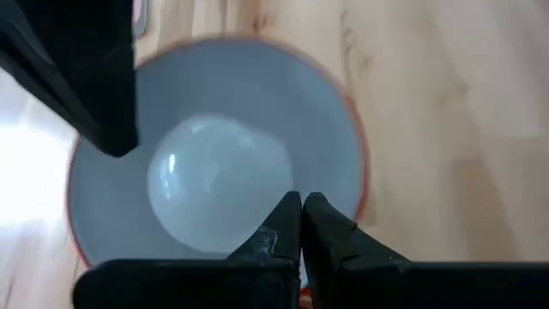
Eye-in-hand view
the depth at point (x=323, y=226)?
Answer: 0.074 m
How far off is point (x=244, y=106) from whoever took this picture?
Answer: 0.144 m
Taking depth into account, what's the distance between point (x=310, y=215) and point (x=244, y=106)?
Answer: 0.079 m
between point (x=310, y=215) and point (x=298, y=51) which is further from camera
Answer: point (x=298, y=51)
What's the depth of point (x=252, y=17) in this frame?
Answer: 0.322 m
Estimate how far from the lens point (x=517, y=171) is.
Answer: 0.209 m
